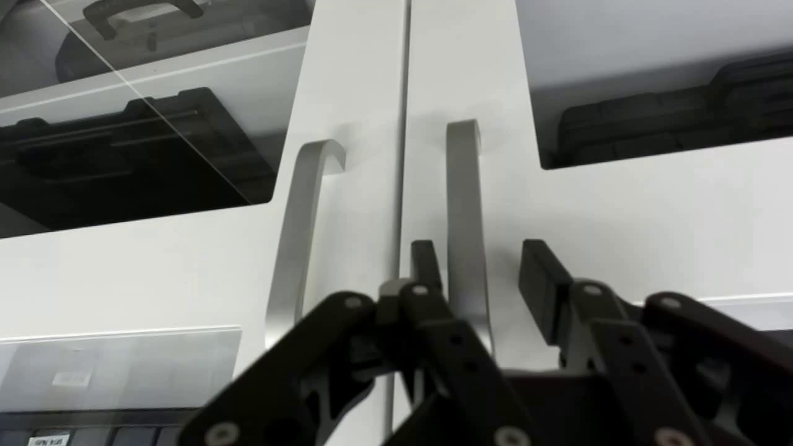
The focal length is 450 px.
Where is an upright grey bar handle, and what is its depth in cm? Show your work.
Position in the image: (464, 198)
Edge pixels: (447, 239), (483, 236)
Apparent span = sqrt((483 - 447)**2 + (239 - 236)**2) = 36 px
Actual span ~ 1.2 cm
Distance = focal length * actual span / apparent span = 450 * 1.2 / 36 = 15.0 cm
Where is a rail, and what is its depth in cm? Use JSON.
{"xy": [669, 229], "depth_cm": 16.7}
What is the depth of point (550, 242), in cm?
17.4
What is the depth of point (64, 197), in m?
0.493
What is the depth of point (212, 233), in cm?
22.0
